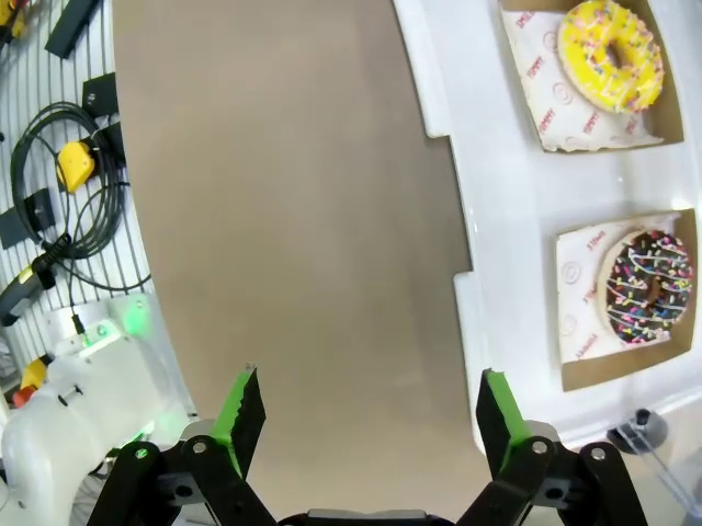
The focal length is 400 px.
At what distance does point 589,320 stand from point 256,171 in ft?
0.983

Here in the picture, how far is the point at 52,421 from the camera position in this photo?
0.314m

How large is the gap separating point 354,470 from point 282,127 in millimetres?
316

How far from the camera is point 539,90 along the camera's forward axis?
25.2 centimetres

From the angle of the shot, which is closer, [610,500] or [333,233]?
[610,500]

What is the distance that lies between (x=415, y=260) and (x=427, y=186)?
0.187 ft

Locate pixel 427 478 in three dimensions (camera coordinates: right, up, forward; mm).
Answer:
(74, -202, 349)

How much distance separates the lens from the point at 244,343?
1.091ft

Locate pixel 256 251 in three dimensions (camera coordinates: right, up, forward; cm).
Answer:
(-7.7, 1.6, 31.4)

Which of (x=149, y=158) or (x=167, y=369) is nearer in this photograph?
(x=149, y=158)

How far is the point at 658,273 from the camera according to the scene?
9.60 inches

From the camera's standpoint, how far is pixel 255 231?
310mm

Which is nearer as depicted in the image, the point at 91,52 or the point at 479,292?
the point at 479,292

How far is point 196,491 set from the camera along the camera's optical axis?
3.72 inches

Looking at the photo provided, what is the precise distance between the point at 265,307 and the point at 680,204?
1.233 feet

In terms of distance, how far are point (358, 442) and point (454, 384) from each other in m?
0.105

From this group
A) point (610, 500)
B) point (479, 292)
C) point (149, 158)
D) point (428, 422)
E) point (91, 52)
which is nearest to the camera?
point (610, 500)

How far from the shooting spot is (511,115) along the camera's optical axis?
0.864 feet

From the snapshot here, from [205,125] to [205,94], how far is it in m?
0.026

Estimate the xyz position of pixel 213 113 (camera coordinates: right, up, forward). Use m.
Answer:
(-0.112, 0.129, 0.292)

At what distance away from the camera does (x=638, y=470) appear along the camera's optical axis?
329 millimetres

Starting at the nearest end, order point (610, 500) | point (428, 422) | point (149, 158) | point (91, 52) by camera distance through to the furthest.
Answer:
point (610, 500)
point (149, 158)
point (428, 422)
point (91, 52)

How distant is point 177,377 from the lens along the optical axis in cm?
51.4
